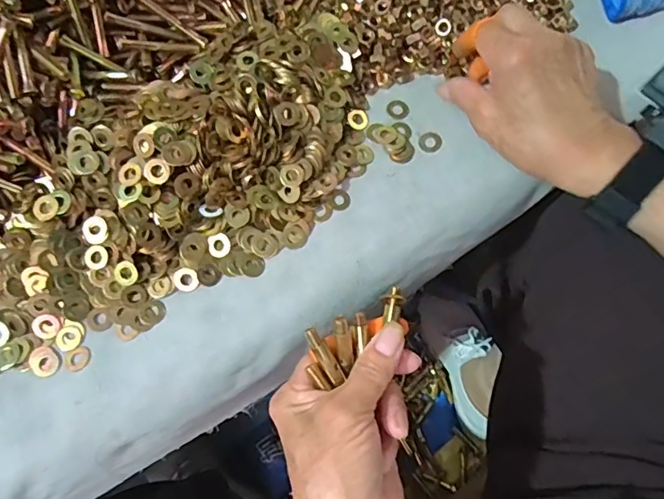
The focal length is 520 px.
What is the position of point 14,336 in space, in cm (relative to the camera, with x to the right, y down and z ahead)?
(-21.7, 5.9, 35.8)

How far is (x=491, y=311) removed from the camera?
1.825ft

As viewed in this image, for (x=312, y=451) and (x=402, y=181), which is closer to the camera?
(x=312, y=451)

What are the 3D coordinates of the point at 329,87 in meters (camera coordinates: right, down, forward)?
(-0.002, -0.120, 0.389)

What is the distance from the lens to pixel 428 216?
376 mm

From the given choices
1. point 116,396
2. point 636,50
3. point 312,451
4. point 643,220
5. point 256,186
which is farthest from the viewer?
point 636,50

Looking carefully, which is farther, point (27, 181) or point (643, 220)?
point (27, 181)

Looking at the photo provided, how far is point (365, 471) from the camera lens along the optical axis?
0.263m

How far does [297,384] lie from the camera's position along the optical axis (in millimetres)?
298

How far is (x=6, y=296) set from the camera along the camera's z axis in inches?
14.05

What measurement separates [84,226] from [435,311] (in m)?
0.576

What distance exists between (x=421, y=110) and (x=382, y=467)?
0.860 ft

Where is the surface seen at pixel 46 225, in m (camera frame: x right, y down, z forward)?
(-0.192, -0.016, 0.352)

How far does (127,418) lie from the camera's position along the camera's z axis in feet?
1.121

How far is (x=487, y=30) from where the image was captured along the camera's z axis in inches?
13.32

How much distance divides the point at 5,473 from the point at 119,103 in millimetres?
252

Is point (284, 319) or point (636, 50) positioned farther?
point (636, 50)

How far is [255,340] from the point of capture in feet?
1.156

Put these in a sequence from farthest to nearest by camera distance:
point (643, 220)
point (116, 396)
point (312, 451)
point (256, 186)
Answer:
1. point (256, 186)
2. point (116, 396)
3. point (643, 220)
4. point (312, 451)

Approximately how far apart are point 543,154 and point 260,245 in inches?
7.65

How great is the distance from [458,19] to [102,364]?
1.180 feet

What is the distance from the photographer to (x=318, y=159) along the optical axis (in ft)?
1.225

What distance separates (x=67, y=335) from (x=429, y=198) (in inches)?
10.55
